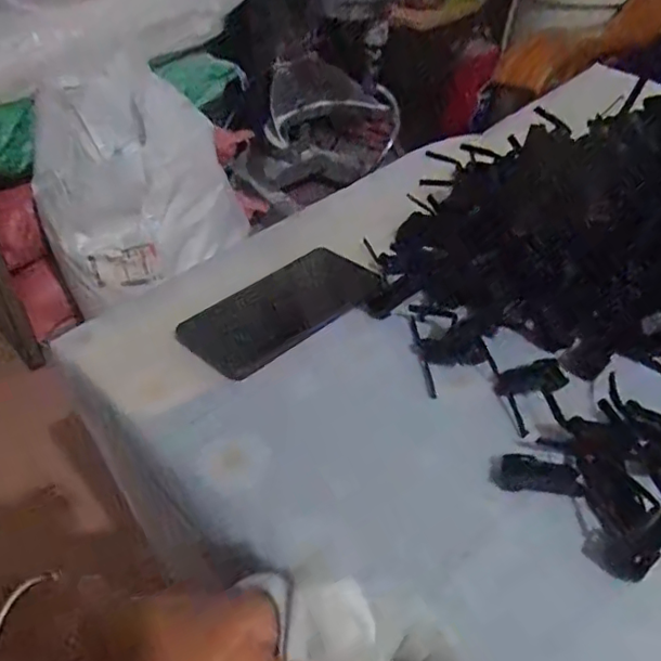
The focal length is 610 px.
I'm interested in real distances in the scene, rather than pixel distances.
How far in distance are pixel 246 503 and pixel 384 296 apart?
8.52 inches

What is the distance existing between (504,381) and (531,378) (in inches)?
0.75

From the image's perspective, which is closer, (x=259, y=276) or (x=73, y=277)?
(x=259, y=276)

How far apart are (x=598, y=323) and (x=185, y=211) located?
755 mm

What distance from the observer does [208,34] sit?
1.229 m

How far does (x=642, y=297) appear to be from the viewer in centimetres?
45.2

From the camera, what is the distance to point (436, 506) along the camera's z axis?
1.199 feet

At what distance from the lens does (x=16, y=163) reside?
1074 mm

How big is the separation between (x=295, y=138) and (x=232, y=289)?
3.795ft

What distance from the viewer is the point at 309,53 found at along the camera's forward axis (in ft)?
4.581

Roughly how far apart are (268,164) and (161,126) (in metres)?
0.293

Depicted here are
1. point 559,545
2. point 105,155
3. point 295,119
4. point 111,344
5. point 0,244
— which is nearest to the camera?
point 559,545

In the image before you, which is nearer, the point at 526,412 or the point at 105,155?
the point at 526,412

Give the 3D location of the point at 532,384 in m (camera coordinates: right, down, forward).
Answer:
(0.142, 0.038, 0.436)

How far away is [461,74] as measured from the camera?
1548 millimetres

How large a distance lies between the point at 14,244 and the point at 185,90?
0.448m

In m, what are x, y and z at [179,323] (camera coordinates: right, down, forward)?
(-0.119, -0.005, 0.480)

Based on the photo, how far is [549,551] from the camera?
0.347m

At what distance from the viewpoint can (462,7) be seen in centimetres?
151.8

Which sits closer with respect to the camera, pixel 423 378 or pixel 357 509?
pixel 357 509

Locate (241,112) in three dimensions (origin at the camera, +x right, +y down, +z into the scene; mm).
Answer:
(-192, -466, 1319)

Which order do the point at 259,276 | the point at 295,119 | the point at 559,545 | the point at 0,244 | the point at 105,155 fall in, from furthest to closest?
the point at 295,119, the point at 0,244, the point at 105,155, the point at 259,276, the point at 559,545

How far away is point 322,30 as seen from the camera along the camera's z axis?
135.9cm
